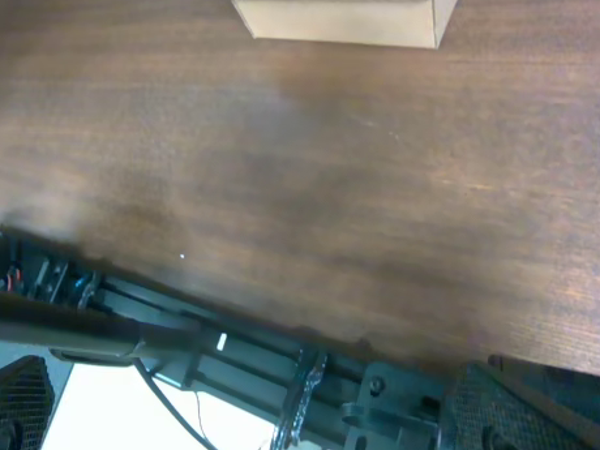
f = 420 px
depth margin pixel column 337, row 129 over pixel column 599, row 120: 6.8 cm
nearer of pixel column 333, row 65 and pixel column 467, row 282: Pixel column 467, row 282
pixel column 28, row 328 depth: 20.3 cm
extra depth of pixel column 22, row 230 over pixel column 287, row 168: 9.8 cm
